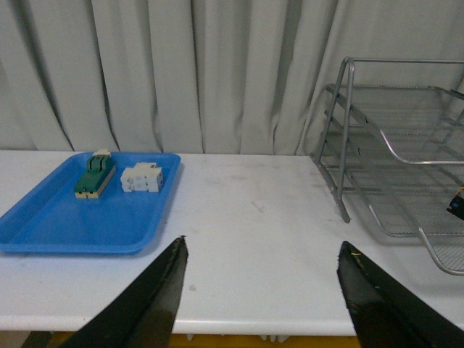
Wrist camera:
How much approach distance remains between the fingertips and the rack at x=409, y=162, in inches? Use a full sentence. The fingertips would draw even with the rack at x=409, y=162 after a forward move of 10.6 in.
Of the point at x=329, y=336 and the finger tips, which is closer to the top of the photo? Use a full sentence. The finger tips are nearer the top of the photo than the point at x=329, y=336.
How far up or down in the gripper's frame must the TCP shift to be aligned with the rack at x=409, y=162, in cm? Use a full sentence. The up/down offset of the rack at x=409, y=162 from the tool axis, in the gripper's own frame, is 10.6 cm down.
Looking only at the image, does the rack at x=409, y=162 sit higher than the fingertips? Yes.
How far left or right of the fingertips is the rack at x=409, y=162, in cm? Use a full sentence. The left/right gap between the gripper fingers and the rack at x=409, y=162 measures 23.3 cm right.
